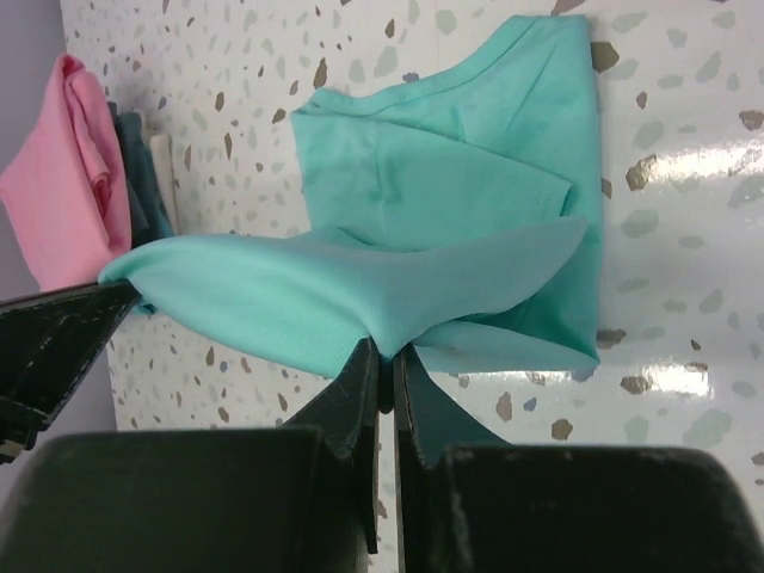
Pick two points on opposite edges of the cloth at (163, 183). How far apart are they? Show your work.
True size ≈ 8.9 cm
Edges: (158, 134), (167, 215)
Size in pixels = √((167 − 158)² + (215 − 134)²) = 81 px
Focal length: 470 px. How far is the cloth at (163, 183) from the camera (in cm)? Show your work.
Depth = focal length × true size ÷ size in pixels = 470 × 8.9 ÷ 81 = 51.6 cm
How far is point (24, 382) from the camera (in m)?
0.24
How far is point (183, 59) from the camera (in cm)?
49.0
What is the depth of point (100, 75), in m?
0.60
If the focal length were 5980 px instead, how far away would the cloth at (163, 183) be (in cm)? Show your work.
Depth = focal length × true size ÷ size in pixels = 5980 × 8.9 ÷ 81 = 657.1 cm
